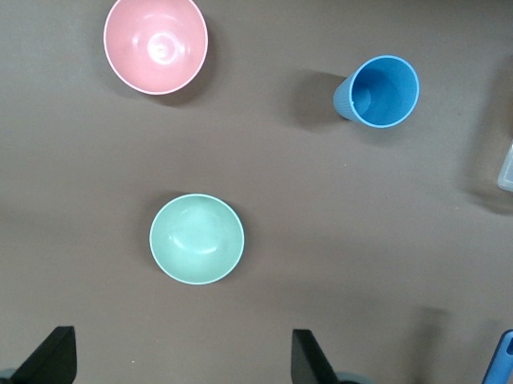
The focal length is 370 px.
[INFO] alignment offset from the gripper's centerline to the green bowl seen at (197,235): 0.7 centimetres left, then 3.7 centimetres down
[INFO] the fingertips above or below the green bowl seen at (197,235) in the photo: below
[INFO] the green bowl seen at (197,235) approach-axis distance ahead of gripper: 40.5 centimetres
